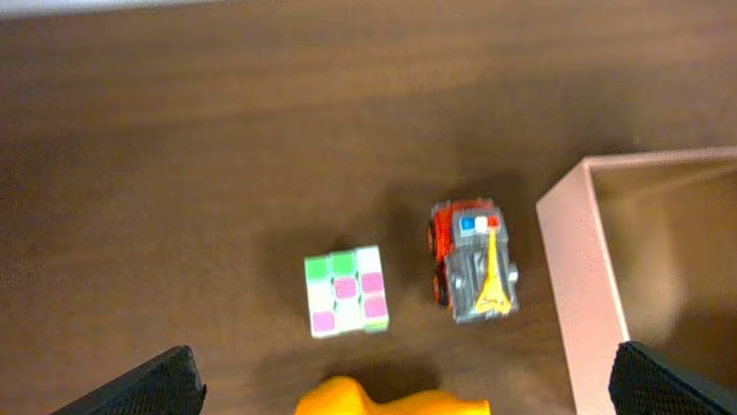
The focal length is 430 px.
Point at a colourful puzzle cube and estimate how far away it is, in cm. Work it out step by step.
Location: (348, 307)
Opposite edges: (341, 252), (350, 329)
Size in pixels = sqrt((350 - 341)^2 + (329 - 252)^2) = 78 px
Physical size ≈ 5.7 cm
Depth = focal length * physical size / size in pixels = 430 * 5.7 / 78 = 31.4 cm
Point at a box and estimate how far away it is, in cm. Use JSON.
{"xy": [689, 234], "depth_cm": 40.9}
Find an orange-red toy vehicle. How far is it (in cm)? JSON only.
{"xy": [476, 275], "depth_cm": 31.8}
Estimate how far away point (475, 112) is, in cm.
44.0
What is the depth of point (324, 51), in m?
0.45
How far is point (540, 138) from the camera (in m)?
0.43
